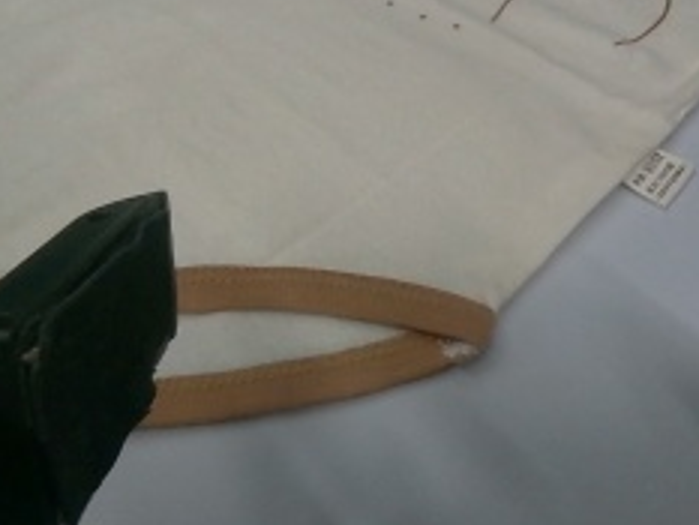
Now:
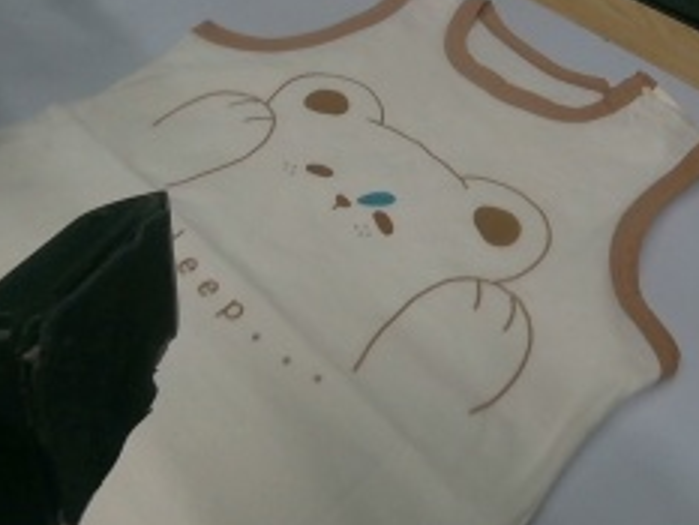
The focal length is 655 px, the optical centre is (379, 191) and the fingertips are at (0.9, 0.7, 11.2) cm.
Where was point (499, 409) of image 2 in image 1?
[644, 43]
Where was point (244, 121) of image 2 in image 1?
out of view
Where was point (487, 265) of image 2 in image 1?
out of view
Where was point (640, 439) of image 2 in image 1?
out of view
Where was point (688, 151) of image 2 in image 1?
out of view
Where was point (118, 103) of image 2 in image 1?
out of view
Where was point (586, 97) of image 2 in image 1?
out of view
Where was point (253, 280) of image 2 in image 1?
out of view
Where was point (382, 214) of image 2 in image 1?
out of view
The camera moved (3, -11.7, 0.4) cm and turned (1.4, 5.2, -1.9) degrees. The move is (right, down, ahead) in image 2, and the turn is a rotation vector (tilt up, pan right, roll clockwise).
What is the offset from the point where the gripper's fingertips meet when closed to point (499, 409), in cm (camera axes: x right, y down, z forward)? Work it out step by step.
In image 1: (644, 43)
Lens distortion: small
Without the rotation = (644, 43) rotated by (-1.4, -5.2, 1.9) degrees = (580, 72)
Disparity in y = 72 - 409 = -337 px
Pixels from centre = 72 - 191 = -119 px
Depth = (focal length · move down - pixels from centre · move ahead) / disparity = (655 · (-11.7) - (-119) · 0.4) / (-337) = (-7663.5 - (-47.6)) / (-337) = -7615.9 / (-337) = 22.6 cm
Right of the camera = (x - centre x) · depth / focal length = (499 - 379) · 22.6 / 655 = 4.1 cm
Down from the camera = (y - centre y) · depth / focal length = (409 - 191) · 22.6 / 655 = 7.5 cm
From the fingertips = (right, down, depth) - fingertips = (4.1, 7.5, 22.6) - (0.9, 0.7, 11.2) = (3.2, 6.8, 11.4) cm
Would closing now pinch that exact spot? no
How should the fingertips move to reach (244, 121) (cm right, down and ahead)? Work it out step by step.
In image 1: out of view, so can't triangulate
Depth ≈ 32.1 cm
Right of the camera = (x - centre x) · depth / focal length = (244 - 379) · 32.1 / 655 = -6.6 cm
Down from the camera = (y - centre y) · depth / focal length = (121 - 191) · 32.1 / 655 = -3.4 cm
From the fingertips = (right, down, depth) - fingertips = (-6.6, -3.4, 32.1) - (0.9, 0.7, 11.2) = (-7.5, -4.1, 20.9) cm
Would closing now pinch that exact spot? no
